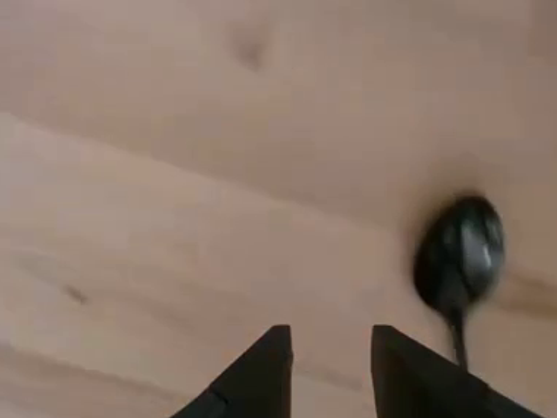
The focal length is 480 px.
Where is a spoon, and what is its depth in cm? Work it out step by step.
Position in the image: (459, 260)
Edge pixels: (413, 260), (492, 289)
Size in pixels = sqrt((492 - 413)^2 + (289 - 260)^2) = 84 px
Real size: about 3.3 cm
Distance from the camera = focal length * real size / size in pixels = 480 * 3.3 / 84 = 18.9 cm
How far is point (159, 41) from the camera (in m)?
0.19
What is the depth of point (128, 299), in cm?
20.3
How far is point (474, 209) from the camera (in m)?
0.18
